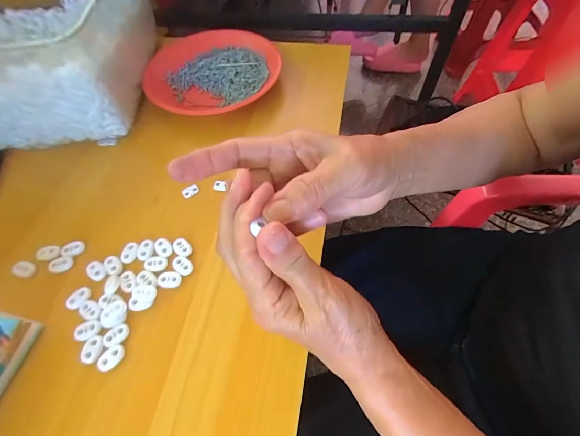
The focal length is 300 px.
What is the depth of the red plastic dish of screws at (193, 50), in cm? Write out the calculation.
Edges: (143, 86), (281, 58)
Actual size: about 20.8 cm
Size in the image = sqrt((281 - 143)^2 + (86 - 58)^2) = 141 px
Depth = focal length * actual size / size in the image = 300 * 20.8 / 141 = 44.3 cm
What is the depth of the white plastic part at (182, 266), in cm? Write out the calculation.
Edges: (172, 266), (193, 266)
Actual size: about 2.1 cm
Size in the image = 193 - 172 = 21 px
Depth = focal length * actual size / size in the image = 300 * 2.1 / 21 = 30.0 cm
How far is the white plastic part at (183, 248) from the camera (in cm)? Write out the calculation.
Edges: (172, 248), (192, 248)
Actual size: about 2.0 cm
Size in the image = 192 - 172 = 20 px
Depth = focal length * actual size / size in the image = 300 * 2.0 / 20 = 30.0 cm
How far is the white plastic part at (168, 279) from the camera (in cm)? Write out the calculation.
Edges: (157, 279), (182, 279)
Actual size: about 2.4 cm
Size in the image = 182 - 157 = 25 px
Depth = focal length * actual size / size in the image = 300 * 2.4 / 25 = 28.8 cm
